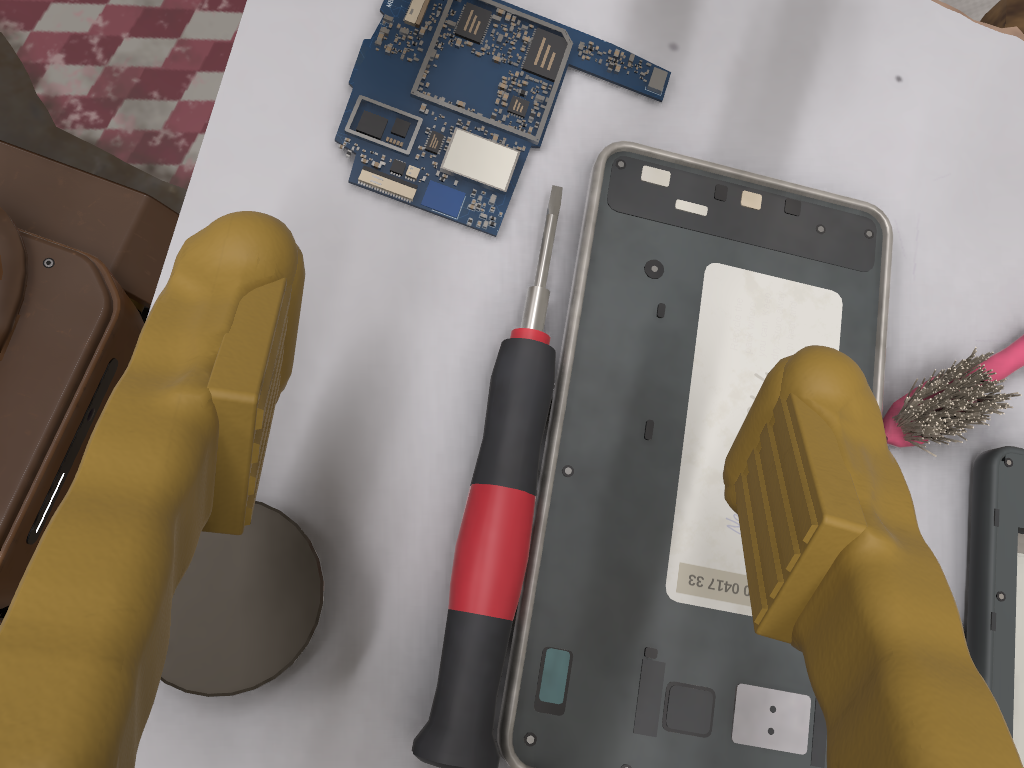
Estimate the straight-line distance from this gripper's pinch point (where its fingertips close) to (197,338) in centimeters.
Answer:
5.2

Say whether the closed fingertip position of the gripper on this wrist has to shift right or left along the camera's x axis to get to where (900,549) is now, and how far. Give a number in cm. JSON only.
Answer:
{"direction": "right", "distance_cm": 4.4}

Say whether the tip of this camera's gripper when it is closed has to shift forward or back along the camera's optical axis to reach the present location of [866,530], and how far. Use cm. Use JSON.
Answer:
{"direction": "back", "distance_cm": 3.2}

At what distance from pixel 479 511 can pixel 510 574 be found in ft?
0.047

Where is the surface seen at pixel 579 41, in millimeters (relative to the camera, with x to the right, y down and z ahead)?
(17, -88, 224)

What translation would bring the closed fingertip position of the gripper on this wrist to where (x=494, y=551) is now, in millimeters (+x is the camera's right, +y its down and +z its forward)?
(-6, 37, 40)

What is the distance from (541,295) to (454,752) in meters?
0.097

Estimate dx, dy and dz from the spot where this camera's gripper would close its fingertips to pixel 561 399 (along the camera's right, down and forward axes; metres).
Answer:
(0.008, 0.006, 0.059)

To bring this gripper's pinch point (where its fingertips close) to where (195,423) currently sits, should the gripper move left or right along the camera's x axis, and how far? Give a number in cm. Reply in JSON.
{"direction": "left", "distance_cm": 3.6}

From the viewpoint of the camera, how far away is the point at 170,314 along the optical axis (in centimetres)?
10.6

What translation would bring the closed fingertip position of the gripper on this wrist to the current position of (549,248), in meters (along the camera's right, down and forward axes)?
(0.006, -0.029, 0.066)

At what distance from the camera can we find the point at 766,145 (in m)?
0.229

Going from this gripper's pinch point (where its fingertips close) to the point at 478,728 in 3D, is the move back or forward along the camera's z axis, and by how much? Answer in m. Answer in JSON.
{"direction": "forward", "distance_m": 0.033}

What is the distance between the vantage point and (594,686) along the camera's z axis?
0.183 m

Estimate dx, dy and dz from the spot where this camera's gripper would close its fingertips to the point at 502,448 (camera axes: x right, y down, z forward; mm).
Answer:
(-5, 16, 47)

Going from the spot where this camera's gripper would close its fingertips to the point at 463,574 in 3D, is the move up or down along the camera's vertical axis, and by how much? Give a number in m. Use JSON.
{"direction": "down", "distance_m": 0.041}

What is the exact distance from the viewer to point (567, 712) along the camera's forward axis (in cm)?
18.1

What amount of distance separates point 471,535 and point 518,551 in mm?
10

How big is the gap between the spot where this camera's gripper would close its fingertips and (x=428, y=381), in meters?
0.066

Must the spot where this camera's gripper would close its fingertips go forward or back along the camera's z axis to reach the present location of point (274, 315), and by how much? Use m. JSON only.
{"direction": "back", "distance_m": 0.026}
